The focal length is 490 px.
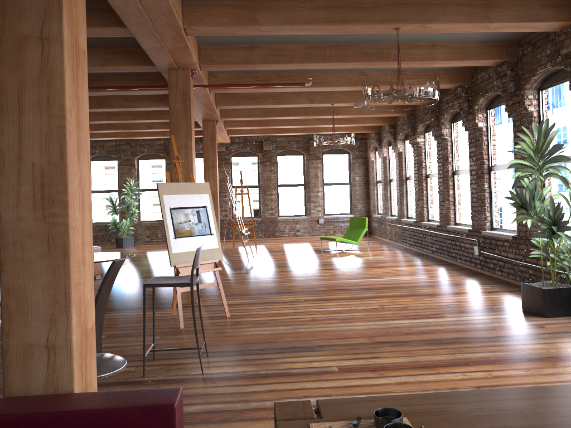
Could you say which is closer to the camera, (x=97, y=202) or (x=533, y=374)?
(x=533, y=374)

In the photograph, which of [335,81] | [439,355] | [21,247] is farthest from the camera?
[335,81]

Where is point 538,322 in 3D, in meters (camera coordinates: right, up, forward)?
(2.56, -1.33, 4.98)

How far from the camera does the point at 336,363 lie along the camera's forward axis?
4.00m

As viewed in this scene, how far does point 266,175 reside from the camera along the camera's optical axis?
15.8m

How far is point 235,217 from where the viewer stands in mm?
13729

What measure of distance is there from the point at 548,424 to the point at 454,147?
329 inches

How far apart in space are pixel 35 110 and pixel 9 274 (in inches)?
27.2

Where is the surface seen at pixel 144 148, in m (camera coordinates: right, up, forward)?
(-4.42, 1.34, 15.50)

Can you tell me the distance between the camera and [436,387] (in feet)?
11.3

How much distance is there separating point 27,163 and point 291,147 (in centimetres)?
1385

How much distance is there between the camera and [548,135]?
16.9 ft

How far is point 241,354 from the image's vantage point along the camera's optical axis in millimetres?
4301

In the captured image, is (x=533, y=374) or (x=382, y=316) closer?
(x=533, y=374)

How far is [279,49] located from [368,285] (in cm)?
362

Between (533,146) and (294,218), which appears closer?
(533,146)

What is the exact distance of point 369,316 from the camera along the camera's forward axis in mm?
5464

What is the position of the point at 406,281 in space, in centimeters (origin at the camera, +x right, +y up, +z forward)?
(185, -138, 752)

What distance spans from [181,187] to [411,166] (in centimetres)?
782

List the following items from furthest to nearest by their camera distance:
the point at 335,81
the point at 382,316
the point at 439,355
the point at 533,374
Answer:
the point at 335,81 → the point at 382,316 → the point at 439,355 → the point at 533,374

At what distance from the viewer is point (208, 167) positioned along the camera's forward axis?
35.6ft

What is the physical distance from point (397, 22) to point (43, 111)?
4059mm

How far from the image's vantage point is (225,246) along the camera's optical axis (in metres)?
14.1
